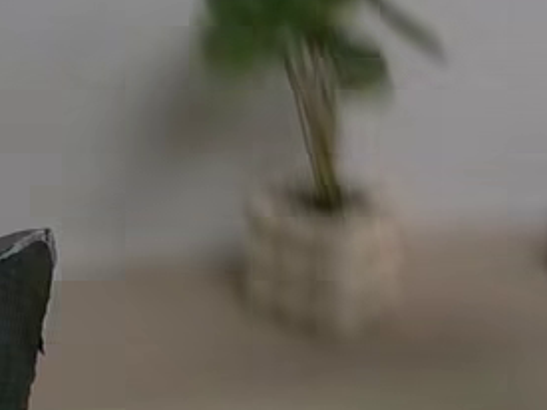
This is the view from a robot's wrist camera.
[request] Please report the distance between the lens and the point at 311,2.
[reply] Roughly 20.0in
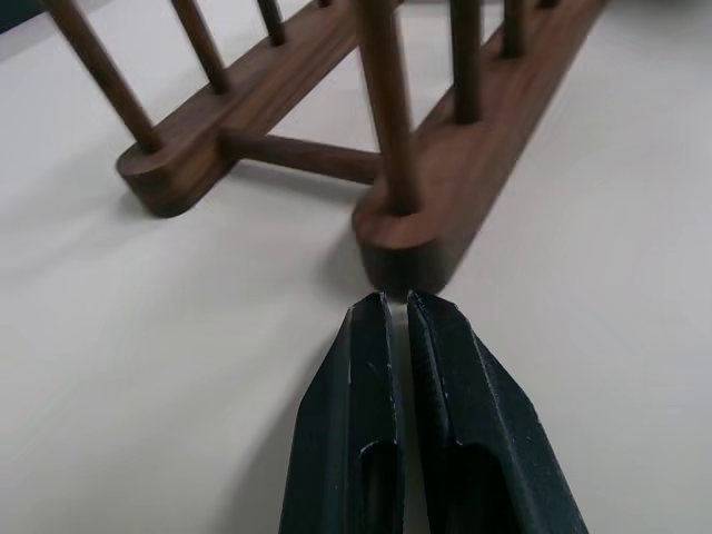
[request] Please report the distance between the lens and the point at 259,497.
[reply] Roughly 3.5in
